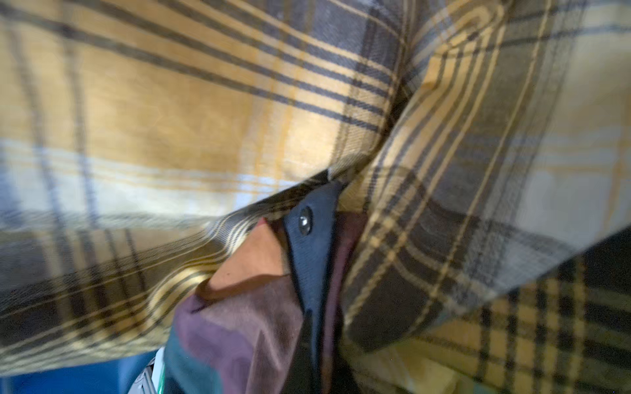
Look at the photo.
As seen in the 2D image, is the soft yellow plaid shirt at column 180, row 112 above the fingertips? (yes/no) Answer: yes
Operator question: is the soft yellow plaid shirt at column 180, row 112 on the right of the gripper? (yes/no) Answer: no
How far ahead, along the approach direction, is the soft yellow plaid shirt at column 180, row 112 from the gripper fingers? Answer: 0.7 in
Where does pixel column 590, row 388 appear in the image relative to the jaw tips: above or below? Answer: below
